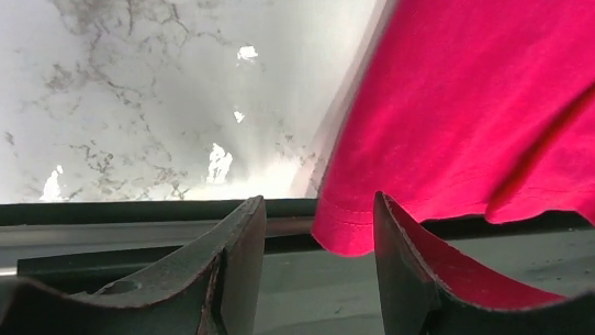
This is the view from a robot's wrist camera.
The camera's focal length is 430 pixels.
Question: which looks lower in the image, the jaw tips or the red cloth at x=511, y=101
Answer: The jaw tips

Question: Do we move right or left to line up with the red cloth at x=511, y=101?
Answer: Right

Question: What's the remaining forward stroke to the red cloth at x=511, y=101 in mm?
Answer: 36 mm

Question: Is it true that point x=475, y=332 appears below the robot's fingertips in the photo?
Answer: Yes

